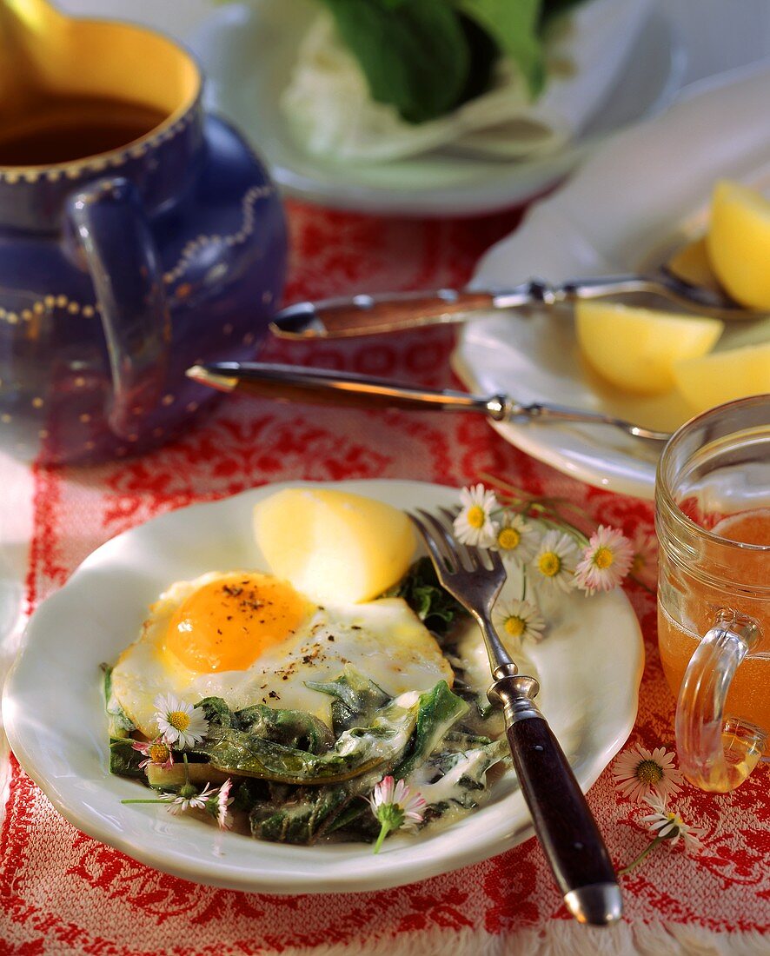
Q: Let me check the distance from the fork at pixel (529, 734) to the fried egg at pixel (267, 647).
A: about 11.3 centimetres
Q: Let me check the distance from the point at (552, 659) to the potato piece on white plate at pixel (334, 543).
A: about 9.6 centimetres
Q: Let me check the distance from the point at (736, 580) to the point at (117, 770).
A: about 22.1 centimetres
Q: which is nearer, the potato piece on white plate at pixel (334, 543) or the fork at pixel (529, 734)
A: the fork
Q: Give me the depth of the fried egg.
A: about 61.7 centimetres
Q: How much larger is the depth of the point at (347, 123) than that of the point at (736, 580)?
A: about 33.8 centimetres
